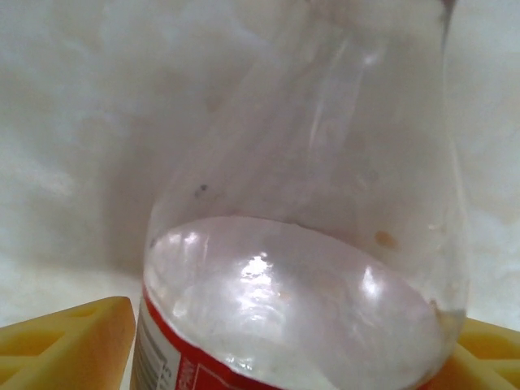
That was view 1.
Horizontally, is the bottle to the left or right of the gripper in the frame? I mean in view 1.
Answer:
right
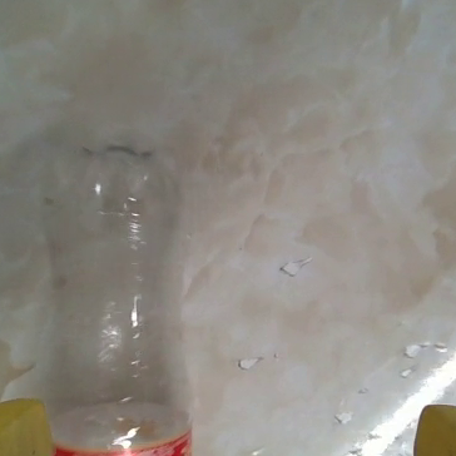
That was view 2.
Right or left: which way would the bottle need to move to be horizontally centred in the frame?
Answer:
right
